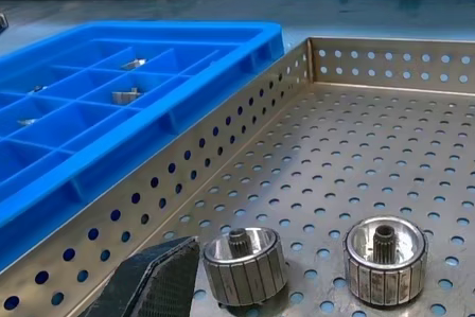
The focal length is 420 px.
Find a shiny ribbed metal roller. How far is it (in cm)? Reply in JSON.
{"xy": [244, 261], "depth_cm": 17.7}
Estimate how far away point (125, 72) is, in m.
0.35
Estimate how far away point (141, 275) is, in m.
0.07
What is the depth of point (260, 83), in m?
0.31
